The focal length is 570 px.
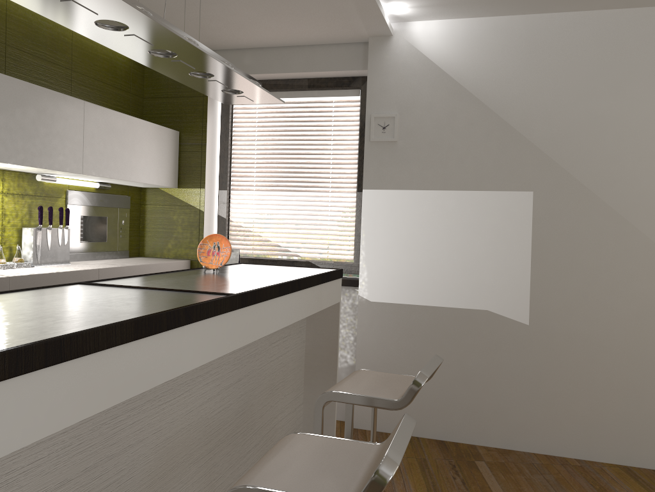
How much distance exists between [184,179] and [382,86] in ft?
5.44

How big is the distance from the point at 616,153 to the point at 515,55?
867 millimetres

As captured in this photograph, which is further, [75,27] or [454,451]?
[454,451]

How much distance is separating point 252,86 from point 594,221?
2259 mm

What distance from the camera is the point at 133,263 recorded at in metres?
3.78

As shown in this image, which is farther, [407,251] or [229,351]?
[407,251]

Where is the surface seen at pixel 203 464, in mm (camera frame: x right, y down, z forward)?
(-487, 857, 2231)

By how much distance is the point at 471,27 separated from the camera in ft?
12.0

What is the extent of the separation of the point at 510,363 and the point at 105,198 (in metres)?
2.98

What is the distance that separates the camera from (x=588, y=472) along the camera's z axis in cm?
333

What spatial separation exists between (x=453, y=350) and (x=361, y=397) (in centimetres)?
170

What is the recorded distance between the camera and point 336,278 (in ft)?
10.6

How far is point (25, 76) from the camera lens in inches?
131

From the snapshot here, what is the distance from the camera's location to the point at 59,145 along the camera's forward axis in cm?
315

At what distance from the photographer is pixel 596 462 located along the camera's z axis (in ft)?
11.4

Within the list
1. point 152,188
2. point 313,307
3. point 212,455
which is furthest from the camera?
point 152,188

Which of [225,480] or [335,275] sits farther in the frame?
[335,275]

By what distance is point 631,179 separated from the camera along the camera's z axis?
11.2 ft

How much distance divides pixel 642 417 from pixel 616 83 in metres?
2.02

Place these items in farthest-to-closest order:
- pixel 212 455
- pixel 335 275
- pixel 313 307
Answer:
pixel 335 275
pixel 313 307
pixel 212 455

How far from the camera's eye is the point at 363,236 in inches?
152

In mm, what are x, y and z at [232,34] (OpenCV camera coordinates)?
(-649, -1443, 3873)

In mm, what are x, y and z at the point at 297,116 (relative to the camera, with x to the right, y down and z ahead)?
(-225, -975, 4291)
